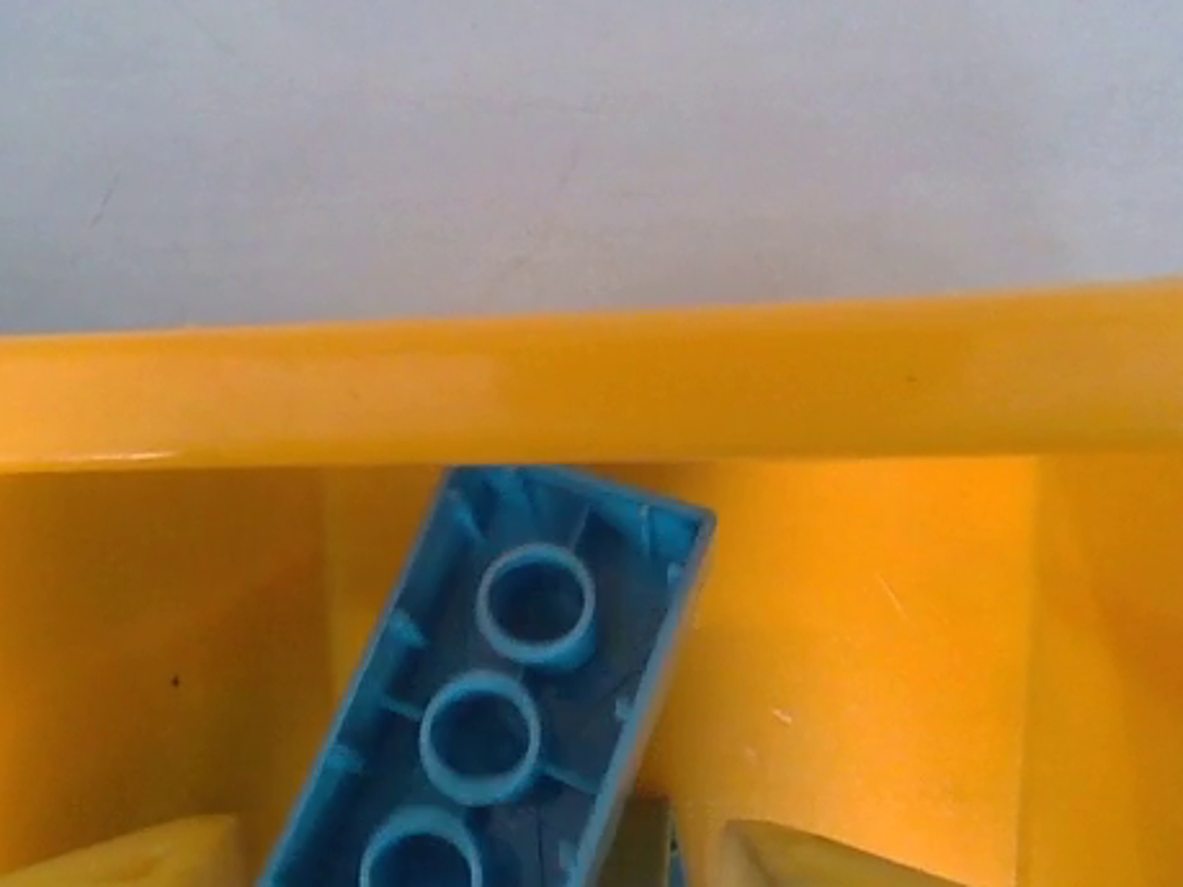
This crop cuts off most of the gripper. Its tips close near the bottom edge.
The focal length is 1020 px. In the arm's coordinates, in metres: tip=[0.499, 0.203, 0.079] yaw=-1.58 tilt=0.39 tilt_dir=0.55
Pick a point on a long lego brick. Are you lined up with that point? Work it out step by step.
Long lego brick: at (478, 767)
Going straight down, the gripper lands at: (495, 833)
Gap right in the image ≈ -0.003 m
Gap up in the image ≈ 0.004 m
Image right, in the arm's axes = (cos(yaw), sin(yaw)) = (cos(-1.58), sin(-1.58)) = (-0.009, -1.000)
Image up, in the arm's axes = (-sin(yaw), cos(yaw)) = (1.000, -0.009)
Move = gap right × image right + gap up × image up = -0.003 × (-0.009, -1.000) + 0.004 × (1.000, -0.009) = (0.004, 0.003) m
Goal = tip + move = (0.499, 0.203) + (0.004, 0.003) = (0.503, 0.206) m
Distance to move = √(0.004² + 0.003²) = 0.005 m
Lined up (within 0.02 m)? 0.005 < 0.02, so yes
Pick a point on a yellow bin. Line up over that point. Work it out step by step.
Yellow bin: at (423, 390)
Going straight down, the gripper lands at: (495, 833)
Gap right in the image ≈ 0.000 m
Gap up in the image ≈ 0.044 m
Image right, in the arm's axes = (cos(yaw), sin(yaw)) = (cos(-1.58), sin(-1.58)) = (-0.009, -1.000)
Image up, in the arm's axes = (-sin(yaw), cos(yaw)) = (1.000, -0.009)
Move = gap right × image right + gap up × image up = 0.000 × (-0.009, -1.000) + 0.044 × (1.000, -0.009) = (0.044, 0.000) m
Goal = tip + move = (0.499, 0.203) + (0.044, 0.000) = (0.543, 0.203) m
Distance to move = √(0.044² + 0.000²) = 0.044 m
Lined up before the move (within 0.02 m)? 0.044 ≥ 0.02, so no
